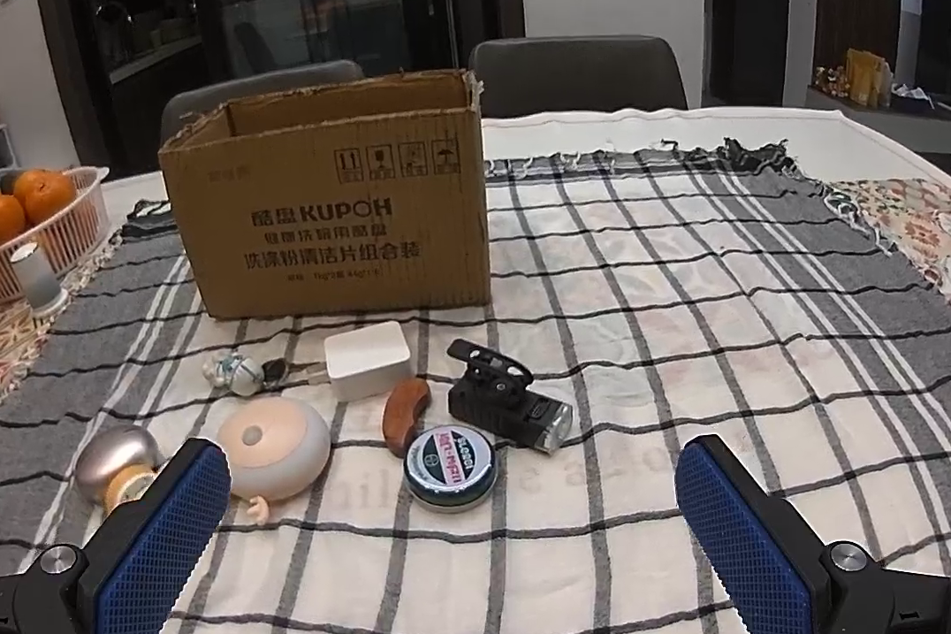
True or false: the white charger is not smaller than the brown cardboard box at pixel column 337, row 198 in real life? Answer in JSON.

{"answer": "false"}

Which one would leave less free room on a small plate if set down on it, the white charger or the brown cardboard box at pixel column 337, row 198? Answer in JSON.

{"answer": "the brown cardboard box"}

